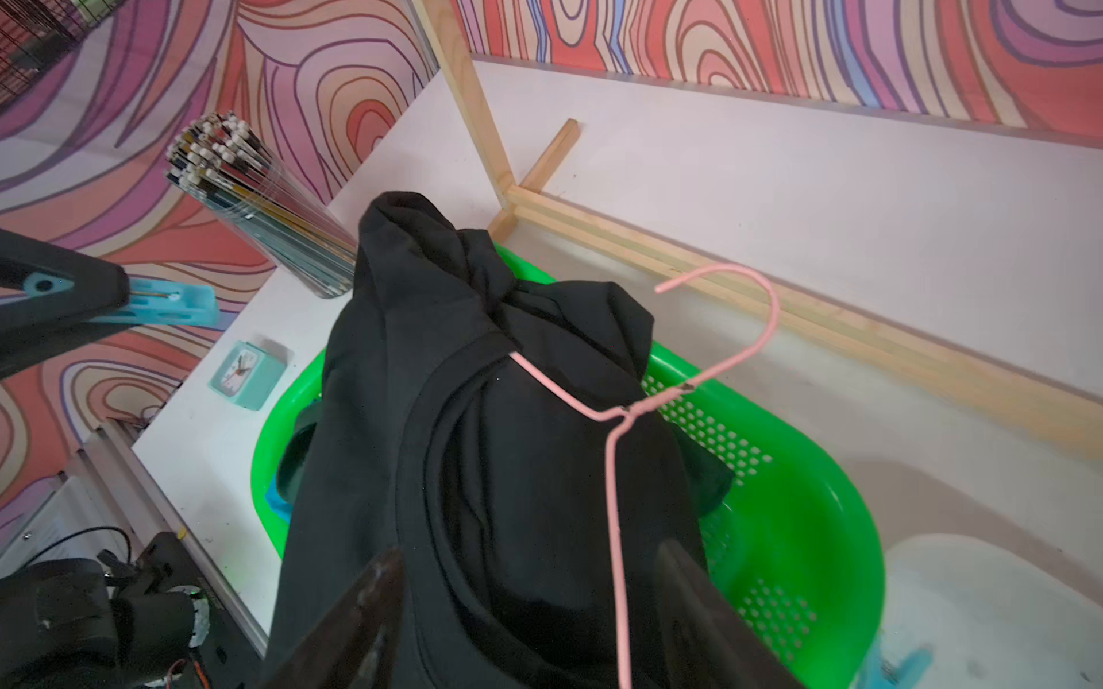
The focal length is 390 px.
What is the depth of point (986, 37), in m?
0.353
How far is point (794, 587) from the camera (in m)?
0.225
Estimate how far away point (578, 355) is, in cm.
23.9
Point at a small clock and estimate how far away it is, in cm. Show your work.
Pixel: (247, 376)
Edge pixels: (224, 360), (271, 390)
Size in pixels = √((271 − 224)² + (390 − 360)²) = 56 px
Actual size ≈ 6.8 cm
Distance = focal length × actual size / size in pixels = 390 × 6.8 / 56 = 47.4 cm
